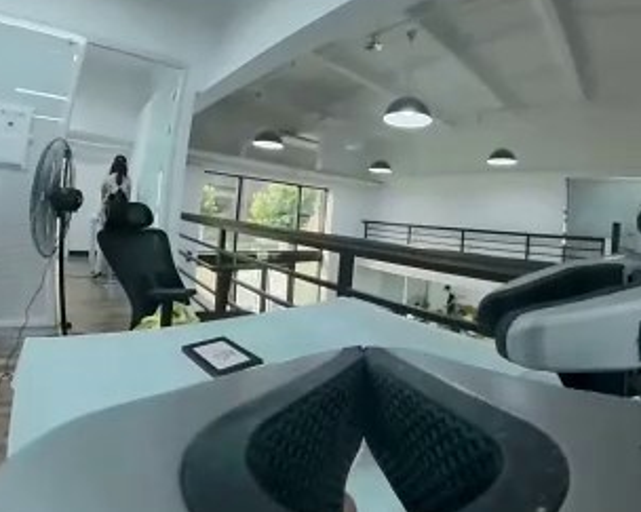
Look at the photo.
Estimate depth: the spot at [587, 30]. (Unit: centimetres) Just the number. 252.3
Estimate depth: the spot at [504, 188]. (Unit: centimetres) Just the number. 529.0
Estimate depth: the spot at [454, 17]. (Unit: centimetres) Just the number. 291.1
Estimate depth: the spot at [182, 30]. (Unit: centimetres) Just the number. 254.7
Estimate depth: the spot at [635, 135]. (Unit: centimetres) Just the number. 361.0
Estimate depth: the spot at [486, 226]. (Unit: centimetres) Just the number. 561.7
